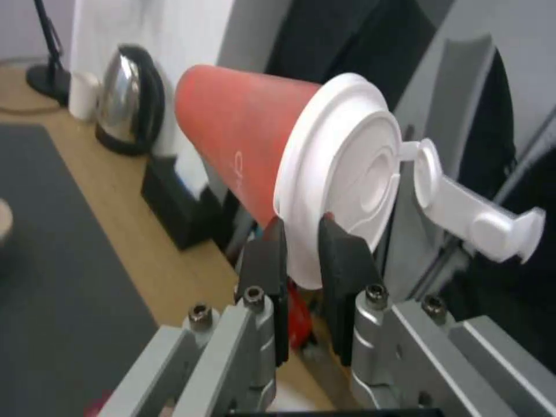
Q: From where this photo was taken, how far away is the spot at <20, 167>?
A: Looks like 64.2 centimeters.
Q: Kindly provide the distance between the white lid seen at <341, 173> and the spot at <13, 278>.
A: Roughly 62.5 centimeters in a straight line.
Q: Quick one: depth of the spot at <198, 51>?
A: Somewhere near 77.1 centimeters.
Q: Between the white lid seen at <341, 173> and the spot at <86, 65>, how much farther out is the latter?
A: Looks like 104.2 centimeters.
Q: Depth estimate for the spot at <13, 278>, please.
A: The spot at <13, 278> sits about 49.3 centimeters away.
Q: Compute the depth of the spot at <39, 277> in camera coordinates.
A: Its depth is about 51.4 centimeters.
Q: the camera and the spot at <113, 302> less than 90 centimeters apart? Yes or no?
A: Yes.
